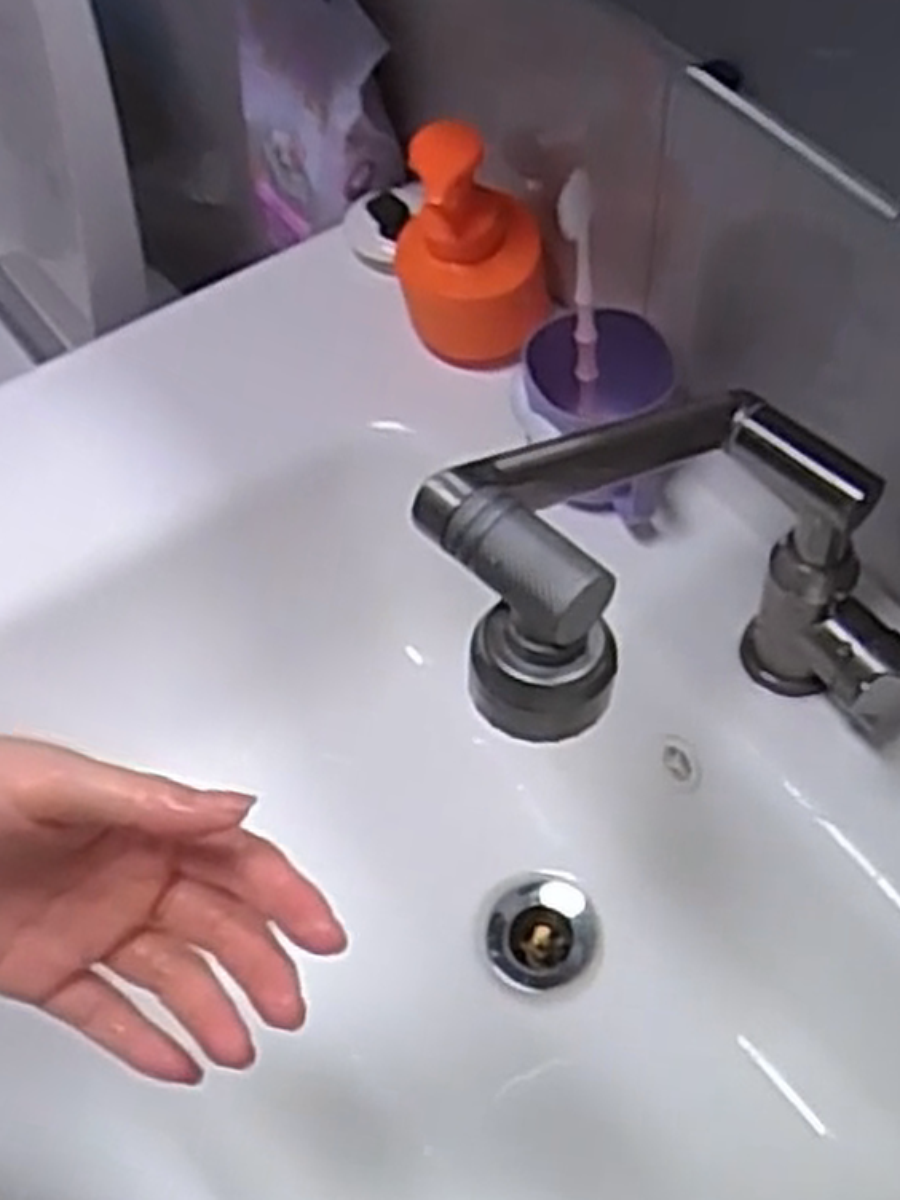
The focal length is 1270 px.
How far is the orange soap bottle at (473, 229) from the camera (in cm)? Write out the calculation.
Edges: (446, 119), (486, 371)
Actual size ≈ 14.3 cm
Size in the image = sqrt((486 - 446)^2 + (371 - 119)^2) = 255 px
Depth = focal length * actual size / size in the image = 1270 * 14.3 / 255 = 71.2 cm
